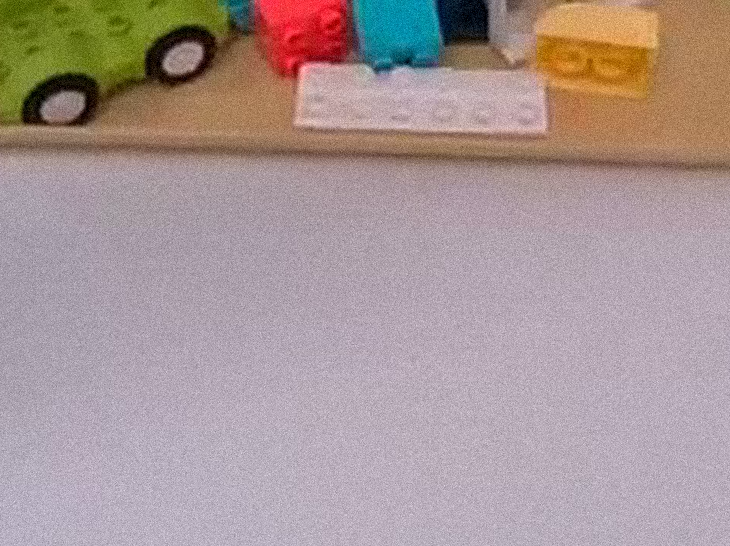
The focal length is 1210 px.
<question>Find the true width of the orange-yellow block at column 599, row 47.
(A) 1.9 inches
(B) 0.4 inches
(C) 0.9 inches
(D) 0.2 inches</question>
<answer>A</answer>
